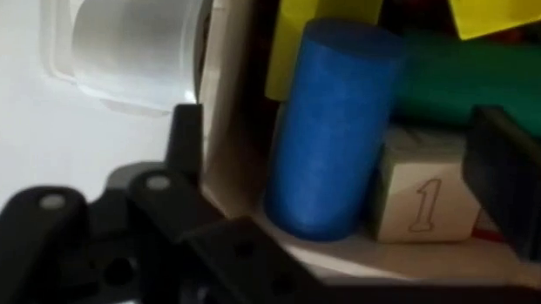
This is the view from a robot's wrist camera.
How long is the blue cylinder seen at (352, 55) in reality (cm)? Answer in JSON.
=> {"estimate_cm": 6}
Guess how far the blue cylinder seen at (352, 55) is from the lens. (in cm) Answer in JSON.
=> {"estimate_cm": 17}
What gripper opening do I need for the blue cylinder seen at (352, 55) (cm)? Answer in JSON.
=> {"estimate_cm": 3}
